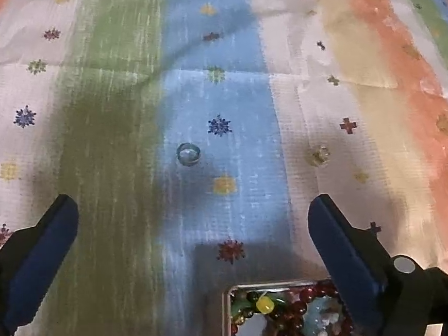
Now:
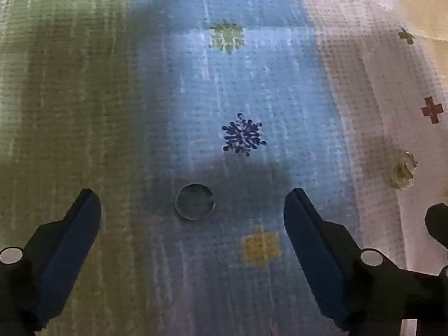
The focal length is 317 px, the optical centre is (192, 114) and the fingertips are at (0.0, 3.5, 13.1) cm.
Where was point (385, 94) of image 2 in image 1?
[311, 113]
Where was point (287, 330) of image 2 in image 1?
[239, 237]
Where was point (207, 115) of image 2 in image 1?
[200, 114]
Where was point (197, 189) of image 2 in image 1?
[191, 148]
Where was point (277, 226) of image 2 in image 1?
[235, 175]
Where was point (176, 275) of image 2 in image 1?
[175, 191]
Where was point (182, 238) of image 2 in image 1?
[180, 172]
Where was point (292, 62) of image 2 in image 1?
[252, 91]
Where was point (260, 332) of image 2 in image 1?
[222, 235]
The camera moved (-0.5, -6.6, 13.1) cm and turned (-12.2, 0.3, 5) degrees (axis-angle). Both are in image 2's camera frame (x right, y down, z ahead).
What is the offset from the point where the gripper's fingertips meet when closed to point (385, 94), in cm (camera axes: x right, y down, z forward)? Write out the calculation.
Same point in image 1: (311, 113)
Lens distortion: too large to triangulate
Depth by eye: about 17.8 cm
Right of the camera: about 12.5 cm
Down from the camera: about -1.3 cm
From the fingertips = (right, down, depth) - fingertips = (12.5, -1.3, 17.8) - (0.0, 3.5, 13.1) = (12.5, -4.8, 4.7) cm
Is that point where the fingertips would close? no
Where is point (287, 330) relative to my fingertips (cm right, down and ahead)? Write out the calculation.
Same point in image 1: (239, 237)
Lens distortion: too large to triangulate
Depth by eye: about 12.8 cm
Right of the camera: about 4.8 cm
Down from the camera: about 10.9 cm
From the fingertips = (right, down, depth) - fingertips = (4.8, 10.9, 12.8) - (0.0, 3.5, 13.1) = (4.8, 7.4, -0.3) cm
Is that point where the fingertips would close? no
